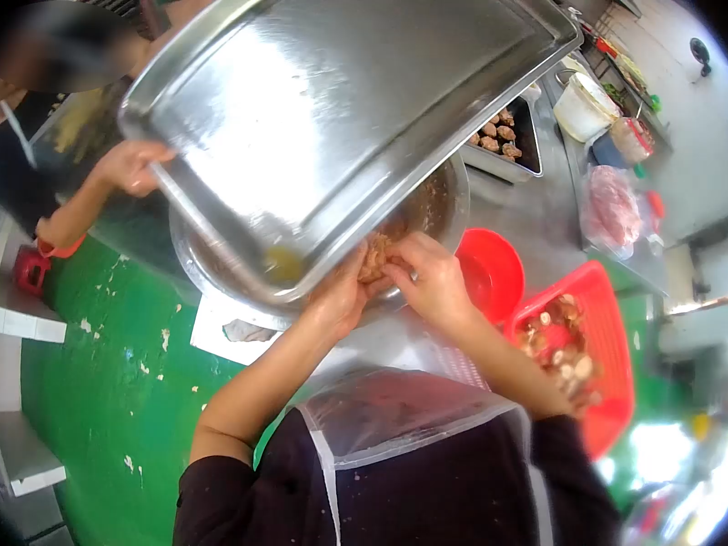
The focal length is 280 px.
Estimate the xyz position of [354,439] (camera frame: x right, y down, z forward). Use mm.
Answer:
(-8, 140, 206)

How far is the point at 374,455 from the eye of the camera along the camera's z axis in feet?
0.618

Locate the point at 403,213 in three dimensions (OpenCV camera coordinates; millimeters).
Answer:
(87, -130, 595)

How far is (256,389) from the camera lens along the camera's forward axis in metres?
0.272

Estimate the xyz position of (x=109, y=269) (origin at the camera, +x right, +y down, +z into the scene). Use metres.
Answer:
(-1.656, -0.049, 1.252)

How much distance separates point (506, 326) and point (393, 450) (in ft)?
1.124

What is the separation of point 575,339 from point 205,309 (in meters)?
0.933

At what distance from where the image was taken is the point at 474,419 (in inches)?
7.73

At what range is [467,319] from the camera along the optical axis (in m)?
0.291

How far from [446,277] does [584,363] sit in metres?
0.650

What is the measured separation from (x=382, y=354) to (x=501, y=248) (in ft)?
1.106

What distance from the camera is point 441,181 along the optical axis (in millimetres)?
494

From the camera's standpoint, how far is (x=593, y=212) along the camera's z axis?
24.94 inches

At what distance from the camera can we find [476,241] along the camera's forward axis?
551mm

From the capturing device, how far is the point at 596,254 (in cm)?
69.5

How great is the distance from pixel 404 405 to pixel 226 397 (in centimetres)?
19.6

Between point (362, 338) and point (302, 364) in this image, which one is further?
point (362, 338)

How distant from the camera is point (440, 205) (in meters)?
0.492

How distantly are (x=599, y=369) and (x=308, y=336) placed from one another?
2.597ft
